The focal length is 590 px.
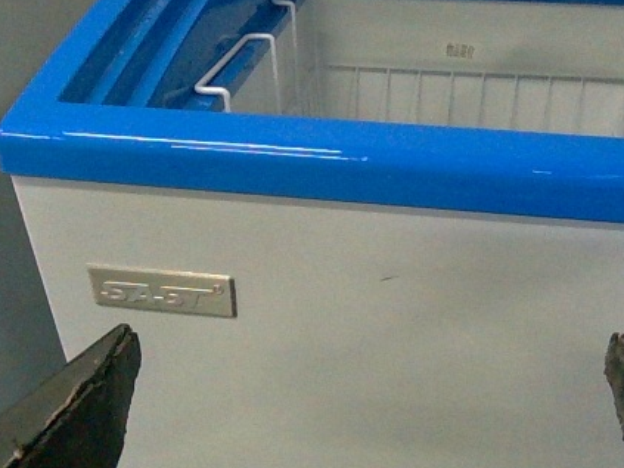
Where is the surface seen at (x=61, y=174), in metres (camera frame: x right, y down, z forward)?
(-0.109, -0.026, 0.256)

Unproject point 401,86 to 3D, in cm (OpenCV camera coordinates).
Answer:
(11.5, -18.8, 74.6)

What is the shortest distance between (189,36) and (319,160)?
18.2 centimetres

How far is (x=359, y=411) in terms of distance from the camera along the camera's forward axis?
30.6 cm

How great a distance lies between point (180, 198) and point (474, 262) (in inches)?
5.07

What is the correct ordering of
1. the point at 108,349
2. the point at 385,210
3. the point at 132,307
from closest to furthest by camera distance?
the point at 108,349 → the point at 385,210 → the point at 132,307

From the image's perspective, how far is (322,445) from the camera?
324 millimetres

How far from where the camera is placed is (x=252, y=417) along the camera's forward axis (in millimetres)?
320

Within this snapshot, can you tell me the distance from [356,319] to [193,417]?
0.385 feet

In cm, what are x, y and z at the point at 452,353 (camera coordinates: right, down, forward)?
(6.6, 5.6, 27.8)

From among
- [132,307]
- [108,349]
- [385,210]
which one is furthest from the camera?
[132,307]

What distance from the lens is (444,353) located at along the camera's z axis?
10.95 inches

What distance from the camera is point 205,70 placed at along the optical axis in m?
0.399

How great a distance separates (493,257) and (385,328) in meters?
0.061

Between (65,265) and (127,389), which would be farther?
(65,265)

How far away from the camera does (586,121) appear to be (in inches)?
29.15

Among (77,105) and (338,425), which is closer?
(77,105)

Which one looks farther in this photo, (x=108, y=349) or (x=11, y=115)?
(x=11, y=115)

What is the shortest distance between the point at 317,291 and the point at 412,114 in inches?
21.37

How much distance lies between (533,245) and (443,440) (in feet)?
0.410

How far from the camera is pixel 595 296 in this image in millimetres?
252

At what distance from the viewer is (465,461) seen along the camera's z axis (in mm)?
315

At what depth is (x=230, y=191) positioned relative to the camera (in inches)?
9.71
